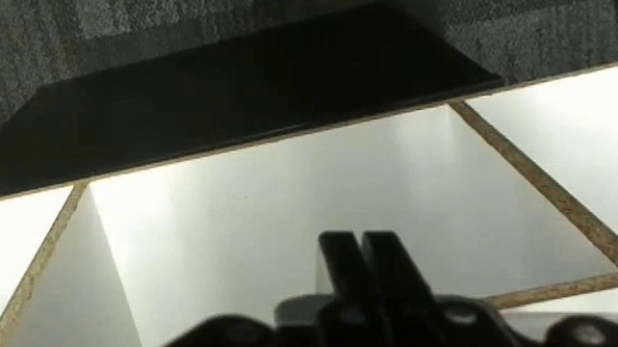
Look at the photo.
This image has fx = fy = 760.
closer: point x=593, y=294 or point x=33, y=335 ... Point x=593, y=294.
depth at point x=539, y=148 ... 62.4 cm.
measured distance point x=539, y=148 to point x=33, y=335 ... 41.0 cm.
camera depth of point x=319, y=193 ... 61.7 cm.
